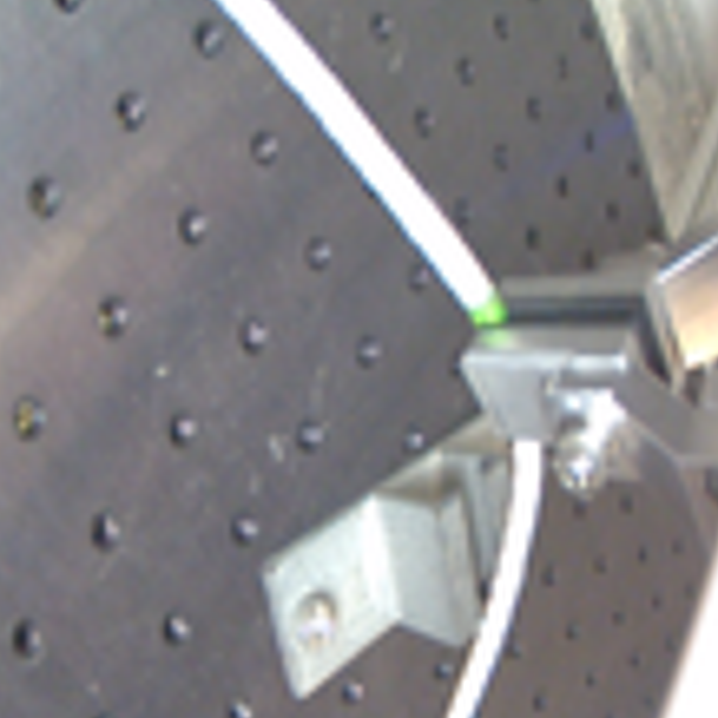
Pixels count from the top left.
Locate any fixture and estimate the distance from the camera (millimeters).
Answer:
(378, 589), 175 mm
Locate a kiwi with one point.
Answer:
Kiwi not found
